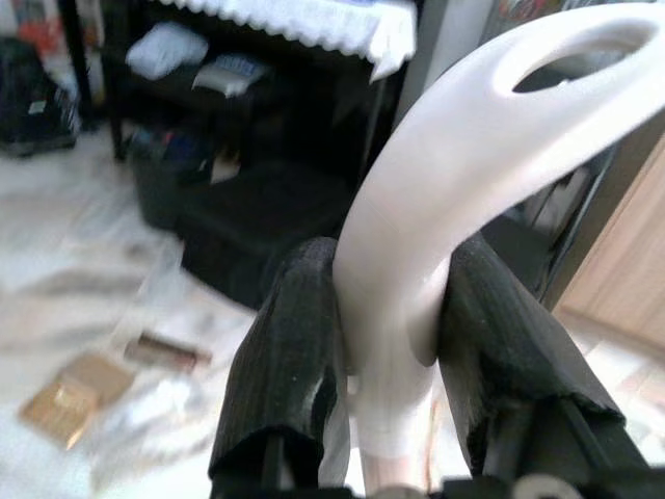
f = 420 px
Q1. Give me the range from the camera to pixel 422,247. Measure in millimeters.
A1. 61 mm.

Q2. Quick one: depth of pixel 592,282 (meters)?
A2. 1.129 m.

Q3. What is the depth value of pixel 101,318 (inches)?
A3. 38.1 in.

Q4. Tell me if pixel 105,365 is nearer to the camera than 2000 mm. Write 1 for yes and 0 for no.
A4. 1

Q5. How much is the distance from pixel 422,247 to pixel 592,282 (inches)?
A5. 50.4 in.

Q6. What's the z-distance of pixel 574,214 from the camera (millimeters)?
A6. 874 mm.

